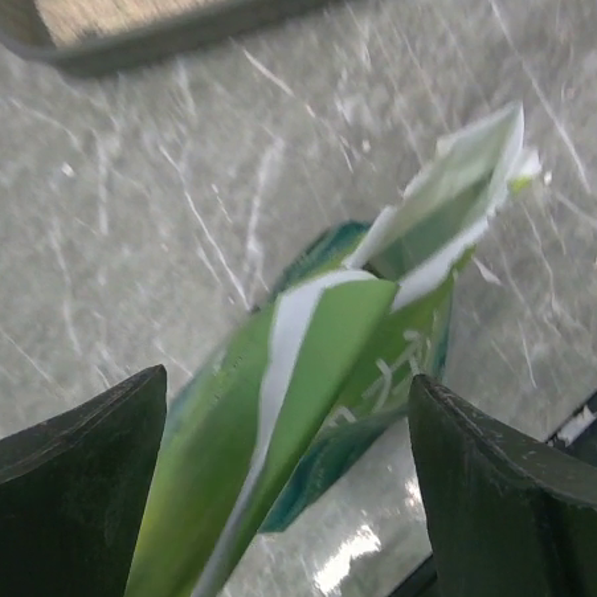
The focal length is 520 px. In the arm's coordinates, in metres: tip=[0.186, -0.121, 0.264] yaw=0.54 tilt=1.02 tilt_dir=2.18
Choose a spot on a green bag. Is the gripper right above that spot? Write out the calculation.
Green bag: at (355, 347)
Spot straight below the gripper: (341, 389)
Gap right in the image: about 0.019 m
Gap up in the image: about 0.011 m
Image right, in the arm's axes = (cos(yaw), sin(yaw)) = (cos(0.54), sin(0.54)) = (0.858, 0.514)
Image up, in the arm's axes = (-sin(yaw), cos(yaw)) = (-0.514, 0.858)
Move = gap right * image right + gap up * image up = 0.019 * (0.858, 0.514) + 0.011 * (-0.514, 0.858) = (0.011, 0.019) m
Goal = tip + move = (0.186, -0.121) + (0.011, 0.019) = (0.197, -0.102) m
Length of the move = sqrt(0.011^2 + 0.019^2) = 0.022 m
Lined up (within 0.02 m)? 0.022 >= 0.02, so no
